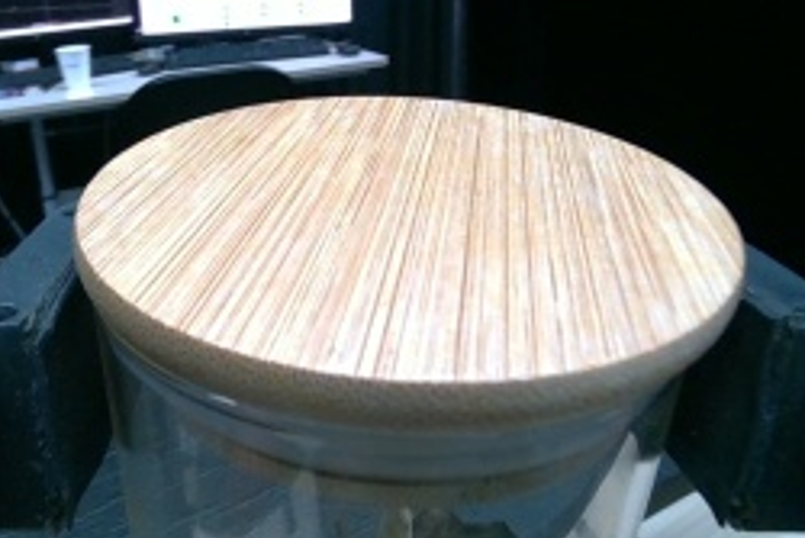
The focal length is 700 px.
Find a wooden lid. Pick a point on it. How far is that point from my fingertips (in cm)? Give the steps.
Where the fingertips would meet: at (368, 249), depth ~ 11.4 cm
Wooden lid: at (391, 262), depth ~ 6.9 cm
Forward = object depth - fingertip depth = 6.9 - 11.4 = -4.5 cm
Right of the fingertips ~ -0.2 cm
Down from the fingertips ~ -0.2 cm
Straight-line distance = sqrt(forward**2 + right**2 + down**2) = sqrt((-4.5)**2 + (-0.2)**2 + (-0.2)**2) = 4.5 cm
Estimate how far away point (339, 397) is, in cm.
5.5
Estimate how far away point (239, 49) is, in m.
1.88
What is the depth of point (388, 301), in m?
0.06
